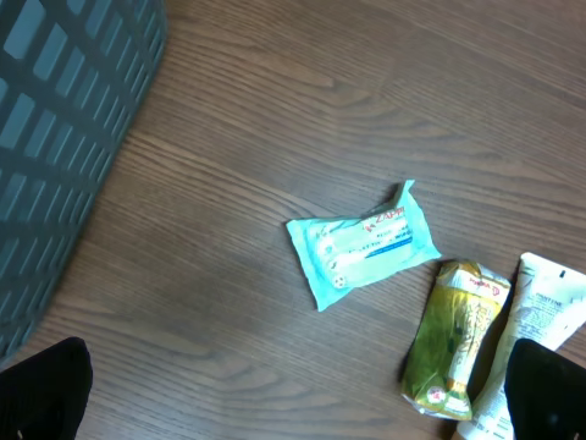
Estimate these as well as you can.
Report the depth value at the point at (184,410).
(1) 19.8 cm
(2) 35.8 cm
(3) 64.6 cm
(2)
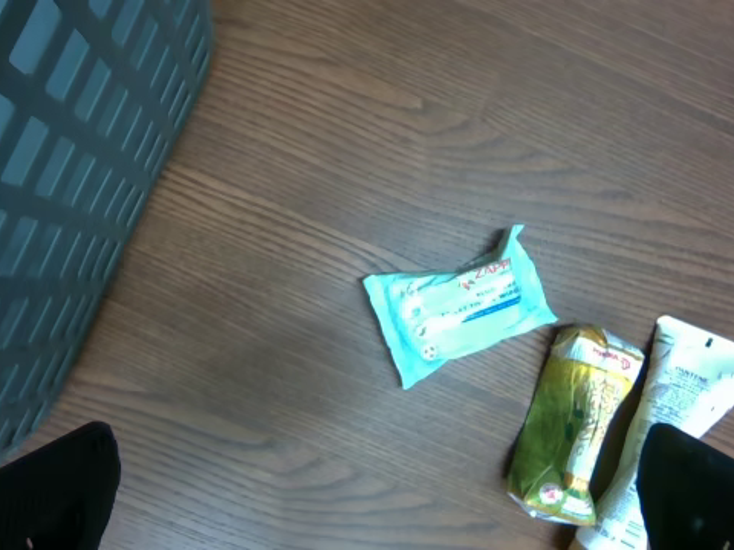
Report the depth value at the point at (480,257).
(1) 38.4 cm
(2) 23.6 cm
(1)
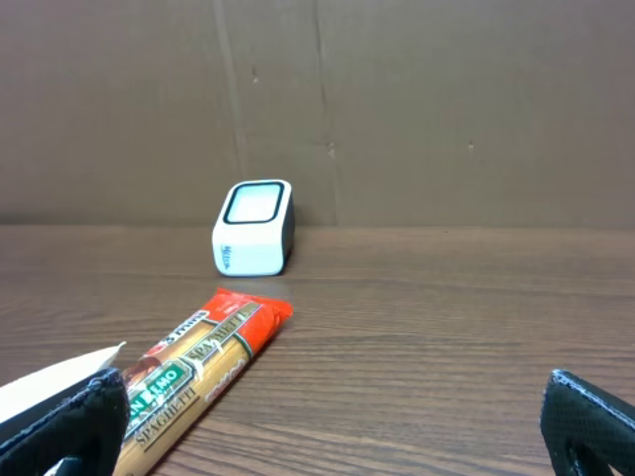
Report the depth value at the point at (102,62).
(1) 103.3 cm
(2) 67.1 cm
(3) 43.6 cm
(2)
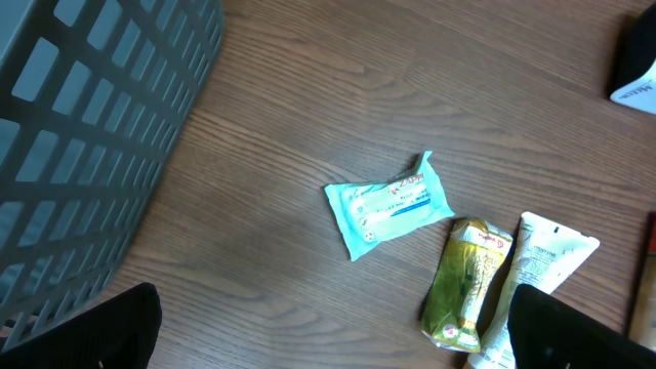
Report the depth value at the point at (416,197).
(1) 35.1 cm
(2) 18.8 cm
(1)
